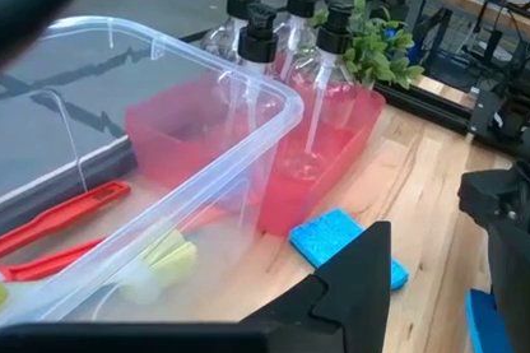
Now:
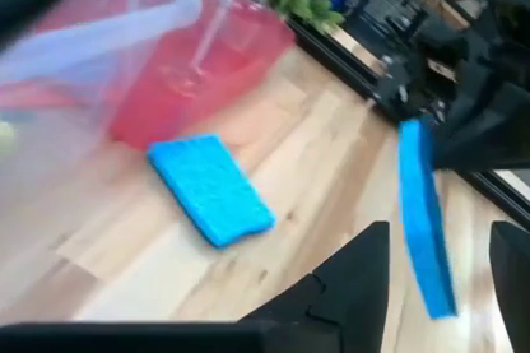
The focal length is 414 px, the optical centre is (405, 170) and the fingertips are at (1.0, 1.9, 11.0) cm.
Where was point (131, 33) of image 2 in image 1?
[257, 146]
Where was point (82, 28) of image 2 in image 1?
[223, 157]
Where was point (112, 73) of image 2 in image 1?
[250, 181]
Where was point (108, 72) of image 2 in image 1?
[247, 181]
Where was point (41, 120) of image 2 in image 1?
[208, 233]
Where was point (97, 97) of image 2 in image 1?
[243, 204]
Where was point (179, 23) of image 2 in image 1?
[290, 124]
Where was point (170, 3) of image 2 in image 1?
[279, 111]
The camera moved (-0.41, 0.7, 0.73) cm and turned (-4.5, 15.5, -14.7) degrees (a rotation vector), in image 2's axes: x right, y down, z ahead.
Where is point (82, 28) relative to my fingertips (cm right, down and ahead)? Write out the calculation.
Match in image 1: (223, 157)
Lens distortion: small
Corrected for the turn = (223, 157) rotated by (4.5, -15.5, 14.7) degrees = (82, 48)
Disparity in y = 48 - 28 = 20 px
Pixels from centre = 48 - 170 = -122 px
Depth = (focal length * move down - pixels from centre * move ahead) / disparity = (414 * 0.7 - (-122) * 0.73) / 20 = (289.8 - (-89.06)) / 20 = 378.86 / 20 = 18.9 cm
Right of the camera ≈ -15.0 cm
Down from the camera ≈ -6.6 cm
Offset = (right, down, depth) - fingertips = (-15.0, -6.6, 18.9) - (1.0, 1.9, 11.0) = (-16.0, -8.5, 7.9) cm
Between the fingers? no
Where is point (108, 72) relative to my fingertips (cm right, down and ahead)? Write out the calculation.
Match in image 1: (247, 181)
Lens distortion: small, but the point shifts too little to triangulate reliably
Estimated depth ≈ 24.9 cm
Right of the camera ≈ -18.1 cm
Down from the camera ≈ -6.0 cm
Offset = (right, down, depth) - fingertips = (-18.1, -6.0, 24.9) - (1.0, 1.9, 11.0) = (-19.1, -7.9, 13.9) cm
Between the fingers? no
